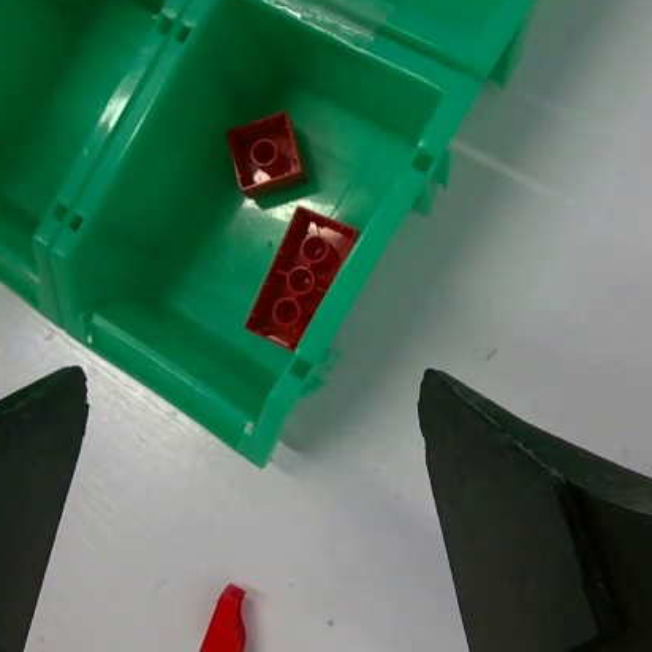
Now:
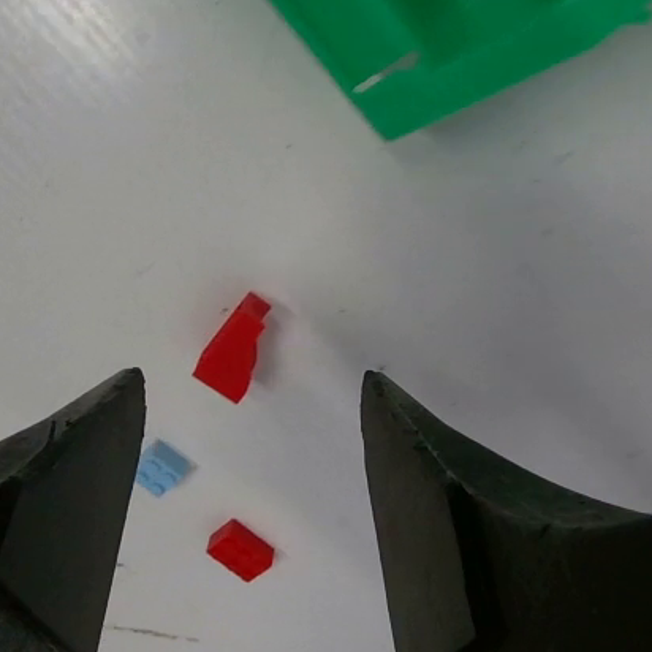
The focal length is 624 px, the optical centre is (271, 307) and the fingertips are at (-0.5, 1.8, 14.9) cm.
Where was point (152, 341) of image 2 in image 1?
[170, 631]
